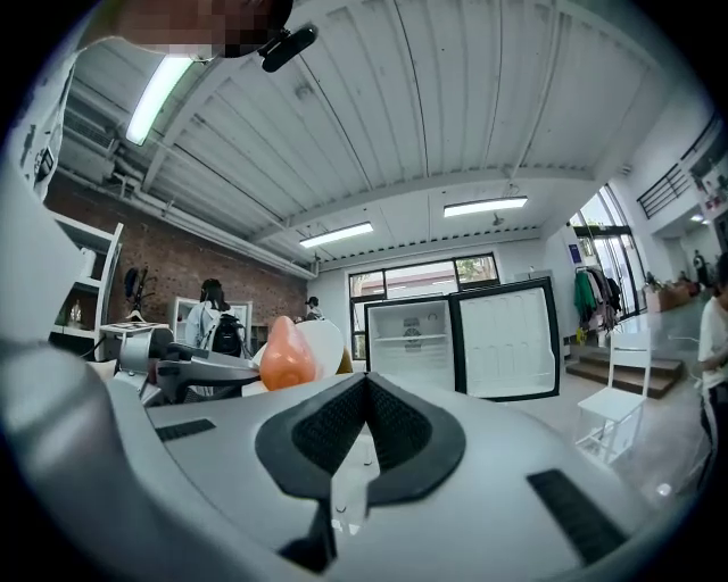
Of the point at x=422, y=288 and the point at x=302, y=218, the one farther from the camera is the point at x=422, y=288.
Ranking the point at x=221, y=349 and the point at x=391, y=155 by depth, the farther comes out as the point at x=391, y=155.
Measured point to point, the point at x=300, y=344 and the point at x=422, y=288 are 3.83 m apart.
